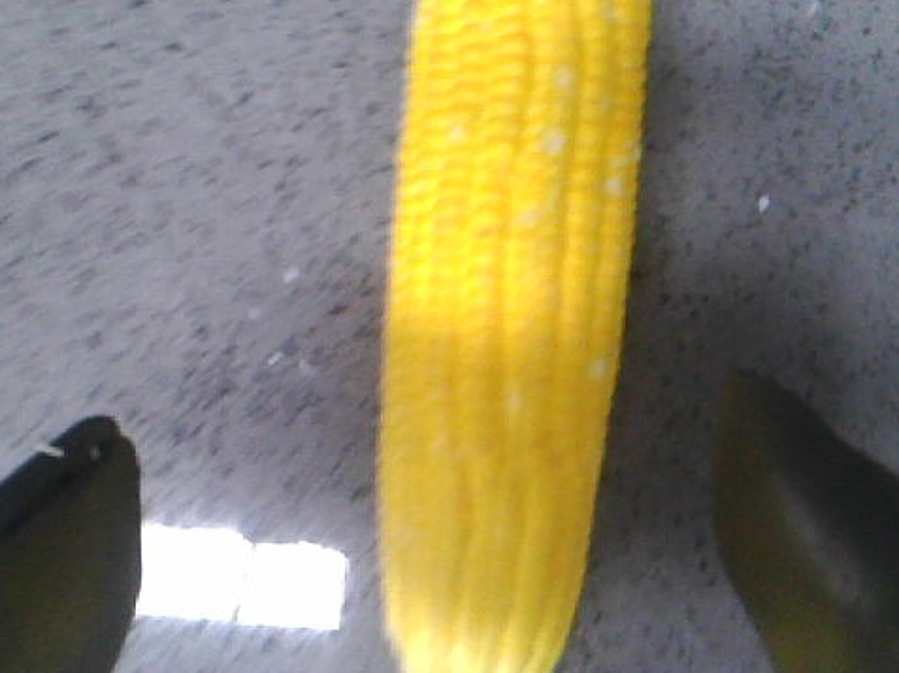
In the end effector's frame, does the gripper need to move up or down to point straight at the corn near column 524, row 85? up
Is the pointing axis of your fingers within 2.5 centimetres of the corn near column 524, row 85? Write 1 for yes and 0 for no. 0
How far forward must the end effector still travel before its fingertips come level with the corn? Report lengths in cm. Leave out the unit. 8.1
